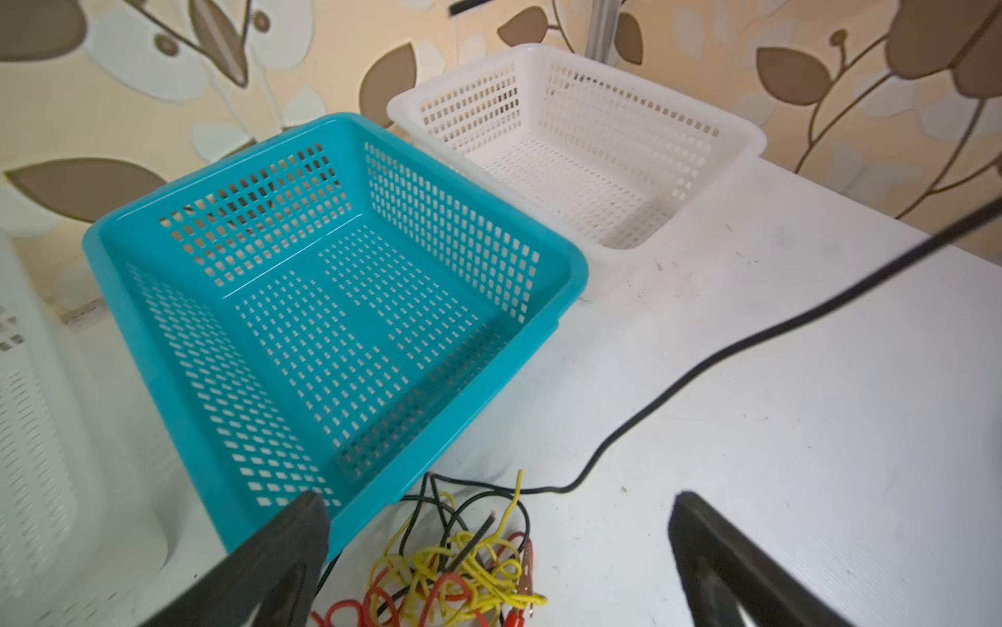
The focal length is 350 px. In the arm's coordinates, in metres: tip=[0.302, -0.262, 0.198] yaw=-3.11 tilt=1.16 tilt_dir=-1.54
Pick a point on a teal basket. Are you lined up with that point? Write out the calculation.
Teal basket: pixel (575, 259)
Spot straight below the gripper: (500, 573)
Error right in the image ~ 0.058 m
Error up in the image ~ 0.172 m
Image right, in the arm's axes = (cos(yaw), sin(yaw)) = (cos(-3.11), sin(-3.11)) = (-1.000, -0.032)
Image up, in the arm's axes = (-sin(yaw), cos(yaw)) = (0.032, -1.000)
Move = error right * image right + error up * image up = 0.058 * (-1.000, -0.032) + 0.172 * (0.032, -1.000) = (-0.052, -0.174) m
New position = tip + move = (0.302, -0.262) + (-0.052, -0.174) = (0.250, -0.436) m
Distance to move = sqrt((-0.052)**2 + (-0.174)**2) = 0.182 m
Lined up (within 0.02 m)? 0.182 >= 0.02, so no
